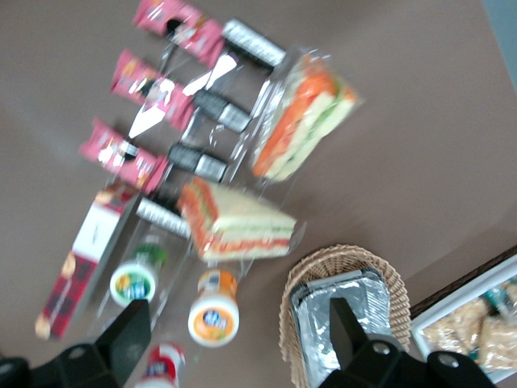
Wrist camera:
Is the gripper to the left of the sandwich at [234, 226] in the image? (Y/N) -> N
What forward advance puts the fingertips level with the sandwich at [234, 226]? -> About 5.7 in along the axis.
